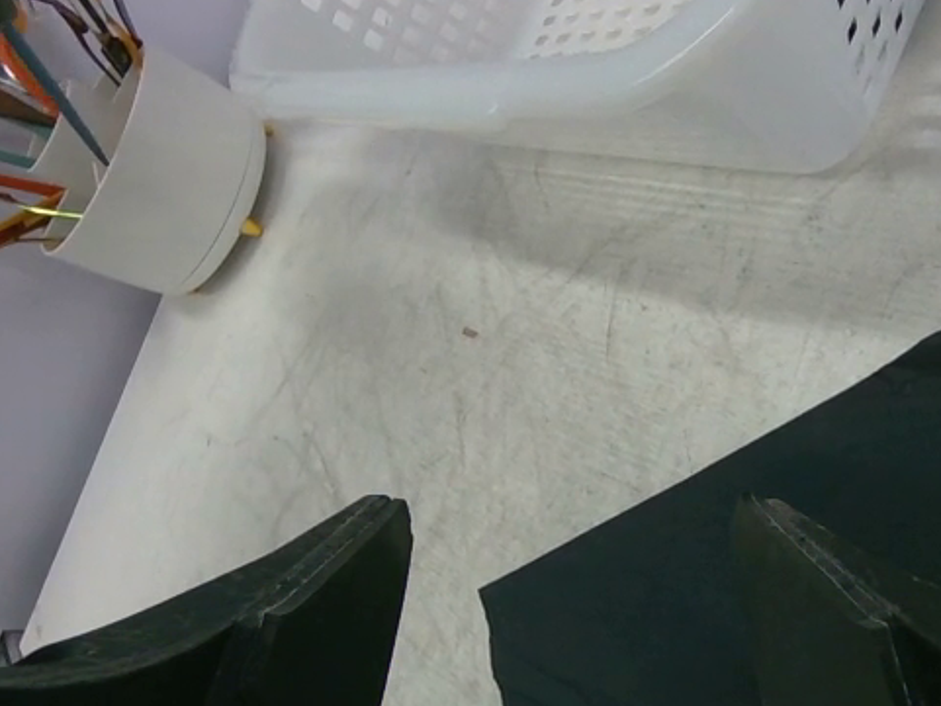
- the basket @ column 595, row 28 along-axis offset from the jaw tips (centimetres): 25
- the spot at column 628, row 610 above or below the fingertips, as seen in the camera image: below
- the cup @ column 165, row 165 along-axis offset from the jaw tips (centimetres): 32
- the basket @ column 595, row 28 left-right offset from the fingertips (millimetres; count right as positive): 13
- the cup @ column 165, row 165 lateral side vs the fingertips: left
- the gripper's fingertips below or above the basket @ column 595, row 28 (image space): below
